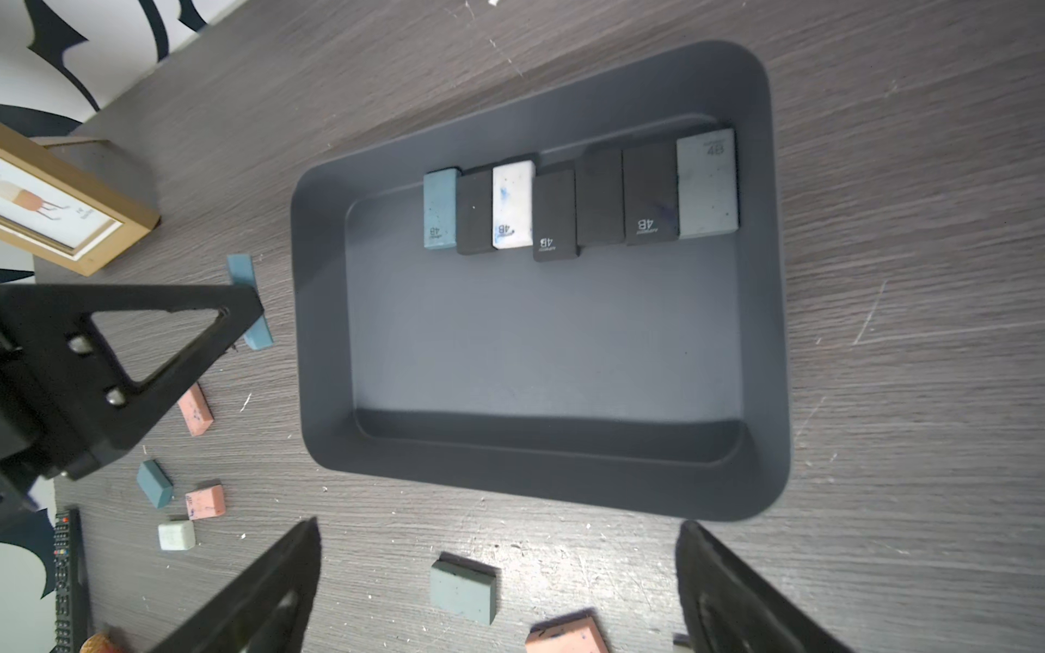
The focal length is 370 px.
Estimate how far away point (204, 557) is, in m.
0.369
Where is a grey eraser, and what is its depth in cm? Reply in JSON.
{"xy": [462, 588], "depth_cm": 23.7}
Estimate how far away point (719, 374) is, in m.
0.183
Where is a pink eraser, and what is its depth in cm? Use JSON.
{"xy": [204, 501], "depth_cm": 34.9}
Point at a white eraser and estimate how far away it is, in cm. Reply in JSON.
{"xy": [513, 178], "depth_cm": 21.6}
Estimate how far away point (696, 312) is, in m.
0.186
